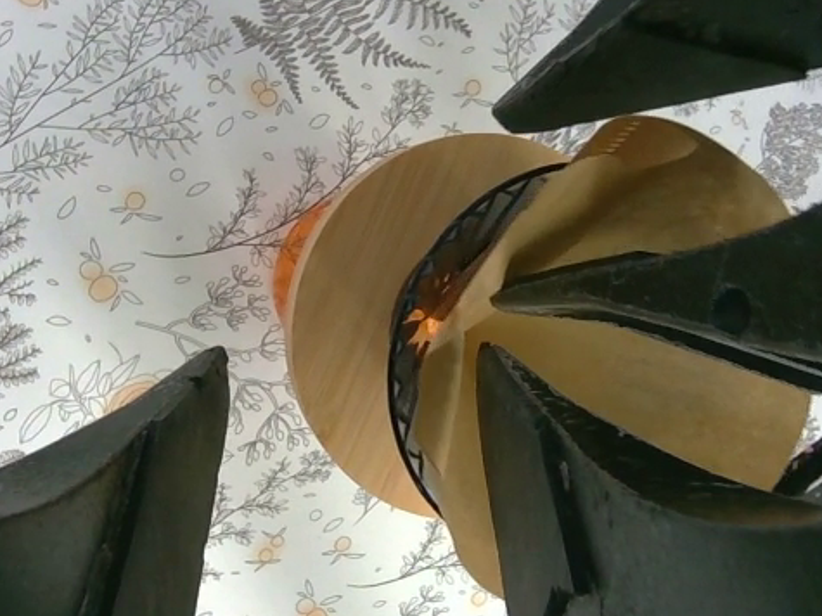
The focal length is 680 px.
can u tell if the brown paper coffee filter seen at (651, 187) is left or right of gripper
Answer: Pretty sure it's right.
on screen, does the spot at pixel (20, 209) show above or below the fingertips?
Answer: The spot at pixel (20, 209) appears above the fingertips in the shot.
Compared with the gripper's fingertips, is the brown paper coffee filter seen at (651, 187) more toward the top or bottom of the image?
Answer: The brown paper coffee filter seen at (651, 187) is closer to the top edge than the gripper's fingertips.
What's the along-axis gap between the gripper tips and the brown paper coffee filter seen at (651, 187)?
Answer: 3.2 cm forward.
